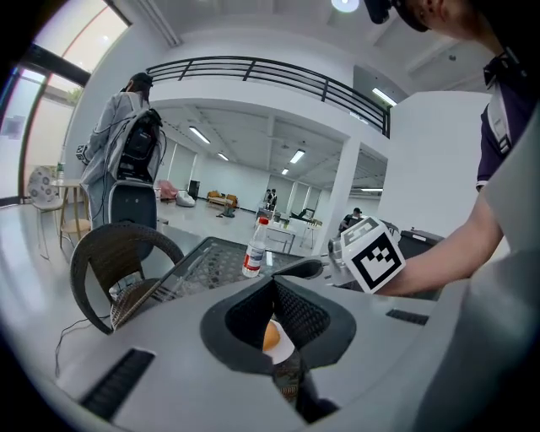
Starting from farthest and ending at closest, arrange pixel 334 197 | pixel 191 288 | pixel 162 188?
pixel 162 188 > pixel 334 197 > pixel 191 288

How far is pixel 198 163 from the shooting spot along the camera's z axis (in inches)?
203.39

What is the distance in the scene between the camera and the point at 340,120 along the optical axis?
1692mm

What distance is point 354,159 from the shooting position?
1832 mm

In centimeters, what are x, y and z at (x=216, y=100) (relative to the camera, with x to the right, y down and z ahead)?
(-93.4, -197.0, 165.5)

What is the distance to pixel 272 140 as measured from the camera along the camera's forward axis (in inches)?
125.79

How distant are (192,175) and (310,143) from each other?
5226 mm

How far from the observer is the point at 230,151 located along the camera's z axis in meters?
5.021

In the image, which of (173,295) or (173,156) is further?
(173,156)

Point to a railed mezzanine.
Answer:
(270, 71)

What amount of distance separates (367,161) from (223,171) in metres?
5.301

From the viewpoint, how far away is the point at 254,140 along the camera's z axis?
3.618 metres

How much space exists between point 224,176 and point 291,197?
305.8 centimetres

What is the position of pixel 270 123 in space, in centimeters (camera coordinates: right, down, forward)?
(-0.7, -183.7, 223.5)

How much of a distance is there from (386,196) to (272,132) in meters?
2.787

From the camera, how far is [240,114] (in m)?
2.336

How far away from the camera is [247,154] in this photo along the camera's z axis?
5.012m
